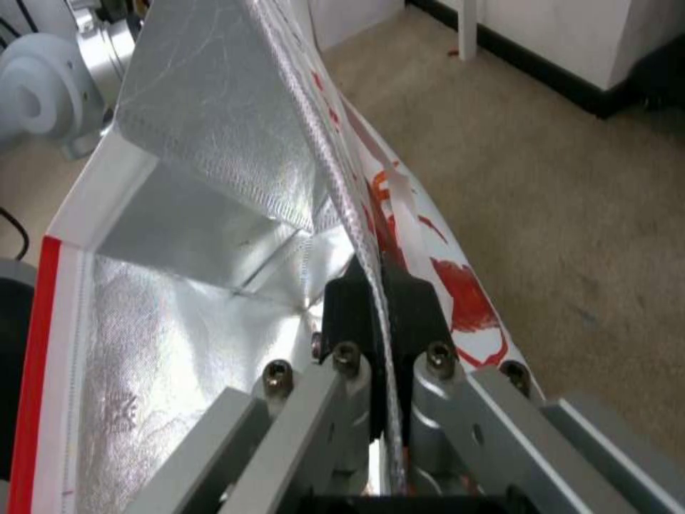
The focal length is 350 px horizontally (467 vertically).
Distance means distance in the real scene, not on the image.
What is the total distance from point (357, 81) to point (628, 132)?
77.7 cm

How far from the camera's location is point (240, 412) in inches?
3.08

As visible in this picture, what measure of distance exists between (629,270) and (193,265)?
0.727 metres

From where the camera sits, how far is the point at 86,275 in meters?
0.246

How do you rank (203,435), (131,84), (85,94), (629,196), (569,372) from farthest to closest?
1. (629,196)
2. (569,372)
3. (85,94)
4. (131,84)
5. (203,435)

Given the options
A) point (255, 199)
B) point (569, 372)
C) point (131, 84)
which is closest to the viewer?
point (131, 84)

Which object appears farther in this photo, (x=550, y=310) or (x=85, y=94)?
(x=550, y=310)

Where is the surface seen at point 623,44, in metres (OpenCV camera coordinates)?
(0.614, -0.353, 0.753)

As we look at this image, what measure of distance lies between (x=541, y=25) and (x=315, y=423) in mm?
1100

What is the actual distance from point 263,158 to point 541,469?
0.206 meters

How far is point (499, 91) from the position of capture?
985mm

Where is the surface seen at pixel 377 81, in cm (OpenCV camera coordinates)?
(11.4, -45.4, 117.4)

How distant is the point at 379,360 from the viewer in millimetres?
100

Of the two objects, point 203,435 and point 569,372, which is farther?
point 569,372

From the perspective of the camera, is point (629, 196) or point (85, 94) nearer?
point (85, 94)

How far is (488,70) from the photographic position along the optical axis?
1.052 m

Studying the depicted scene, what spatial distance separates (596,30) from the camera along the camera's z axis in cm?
78.2

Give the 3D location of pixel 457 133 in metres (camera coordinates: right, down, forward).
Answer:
(0.305, -0.255, 0.934)

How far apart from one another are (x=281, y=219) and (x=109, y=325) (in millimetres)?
134

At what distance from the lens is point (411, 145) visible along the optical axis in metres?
0.950

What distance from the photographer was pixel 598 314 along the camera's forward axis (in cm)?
59.2

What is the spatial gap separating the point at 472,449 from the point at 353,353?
0.034 meters

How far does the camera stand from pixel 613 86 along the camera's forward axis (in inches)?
31.72
